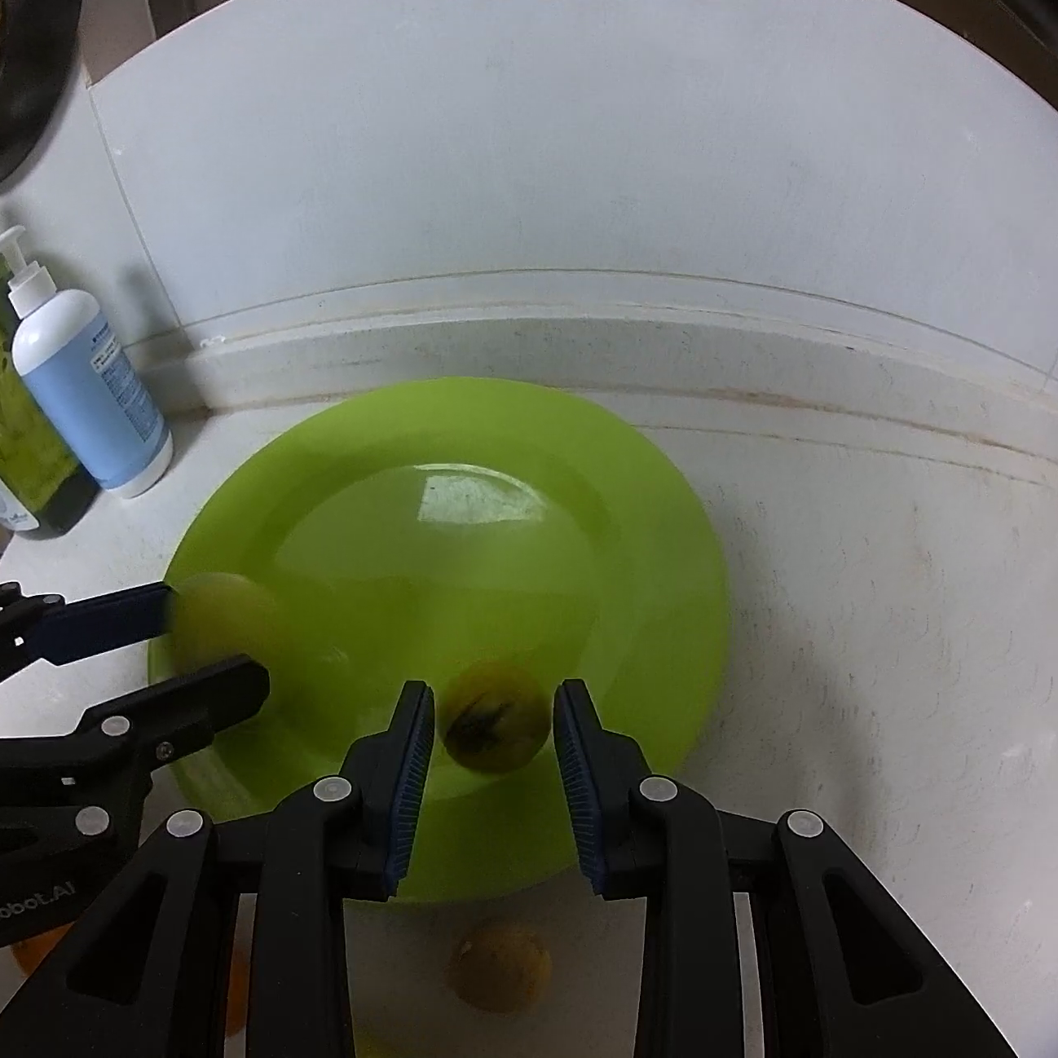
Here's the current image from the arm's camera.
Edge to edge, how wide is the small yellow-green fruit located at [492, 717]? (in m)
0.025 metres
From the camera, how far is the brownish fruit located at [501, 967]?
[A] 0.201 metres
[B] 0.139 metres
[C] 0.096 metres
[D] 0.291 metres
[C] 0.096 metres
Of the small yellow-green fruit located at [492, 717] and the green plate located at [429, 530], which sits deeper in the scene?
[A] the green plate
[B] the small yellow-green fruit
[A] the green plate
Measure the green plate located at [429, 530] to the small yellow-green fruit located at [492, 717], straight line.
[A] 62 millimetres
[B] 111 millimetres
[B] 111 millimetres
